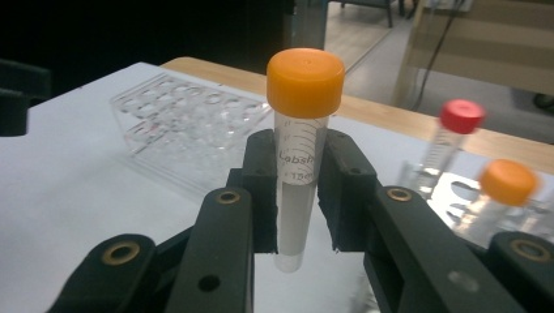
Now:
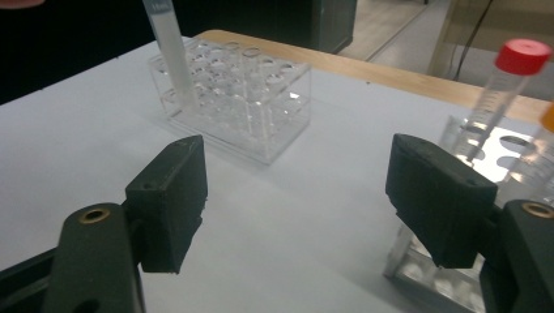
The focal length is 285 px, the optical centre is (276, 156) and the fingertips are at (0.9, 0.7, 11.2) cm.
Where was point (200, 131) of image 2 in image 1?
[165, 168]
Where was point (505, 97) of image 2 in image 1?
[449, 150]
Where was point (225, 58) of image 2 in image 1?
[190, 97]
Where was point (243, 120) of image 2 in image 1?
[208, 161]
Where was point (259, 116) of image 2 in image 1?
[223, 159]
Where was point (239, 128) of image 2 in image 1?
[205, 169]
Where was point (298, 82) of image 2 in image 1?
[263, 123]
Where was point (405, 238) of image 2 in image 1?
[364, 286]
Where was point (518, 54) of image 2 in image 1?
[456, 116]
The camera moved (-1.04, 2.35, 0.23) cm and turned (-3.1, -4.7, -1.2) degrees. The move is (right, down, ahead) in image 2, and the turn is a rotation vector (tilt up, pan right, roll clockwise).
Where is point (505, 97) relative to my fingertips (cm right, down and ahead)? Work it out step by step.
Match in image 1: (449, 150)
Lens distortion: small
Without the rotation = (449, 150) rotated by (3.1, 4.7, 1.2) degrees = (483, 138)
Disparity in y = 138 - 97 = 41 px
Pixels from centre = 138 - 156 = -18 px
Depth = (focal length × move down - pixels from centre × move ahead) / disparity = (285 × 2.35 - (-18) × 0.23) / 41 = (669.75 - (-4.14)) / 41 = 673.89 / 41 = 16.4 cm
Right of the camera ≈ 13.3 cm
Down from the camera ≈ -3.5 cm
Offset = (right, down, depth) - fingertips = (13.3, -3.5, 16.4) - (0.9, 0.7, 11.2) = (12.4, -4.2, 5.2) cm
Would closing now pinch that exact spot? no
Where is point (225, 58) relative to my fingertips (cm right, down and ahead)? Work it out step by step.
Match in image 1: (190, 97)
Lens distortion: small
Without the rotation = (190, 97) rotated by (3.1, 4.7, 1.2) degrees = (215, 81)
Disparity in y = 81 - 58 = 23 px
Pixels from centre = 81 - 156 = -75 px
Depth = (focal length × move down - pixels from centre × move ahead) / disparity = (285 × 2.35 - (-75) × 0.23) / 23 = (669.75 - (-17.25)) / 23 = 687 / 23 = 29.9 cm
Right of the camera = (x - centre x) × depth / focal length = (225 - 276) × 29.9 / 285 = -5.4 cm
Down from the camera = (y - centre y) × depth / focal length = (58 - 156) × 29.9 / 285 = -10.3 cm
Offset = (right, down, depth) - fingertips = (-5.4, -10.3, 29.9) - (0.9, 0.7, 11.2) = (-6.3, -11.0, 18.7) cm
Would closing now pinch that exact spot? no
